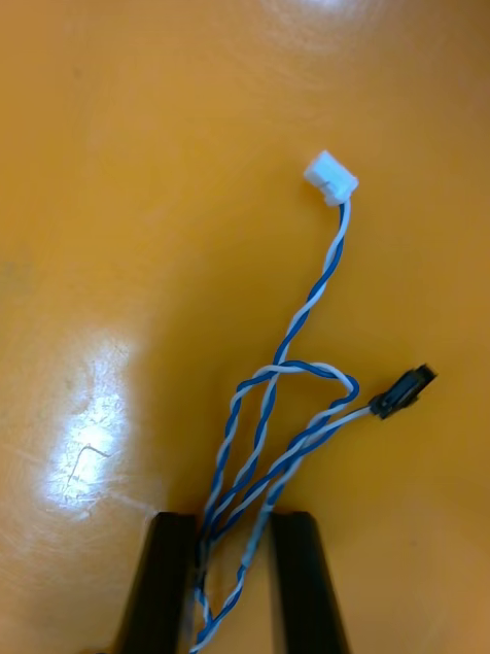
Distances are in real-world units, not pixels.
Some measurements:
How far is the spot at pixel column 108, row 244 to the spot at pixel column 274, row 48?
1.9 inches
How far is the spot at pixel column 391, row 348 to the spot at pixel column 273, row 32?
2.5 inches
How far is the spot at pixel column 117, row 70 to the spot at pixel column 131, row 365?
2.3 inches
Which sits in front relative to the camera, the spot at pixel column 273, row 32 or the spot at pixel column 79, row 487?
The spot at pixel column 273, row 32
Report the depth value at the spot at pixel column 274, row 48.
2.8 inches
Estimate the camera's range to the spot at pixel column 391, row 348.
3.3 inches
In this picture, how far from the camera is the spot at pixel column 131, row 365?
3.5 inches
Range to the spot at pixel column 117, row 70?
2.9 inches
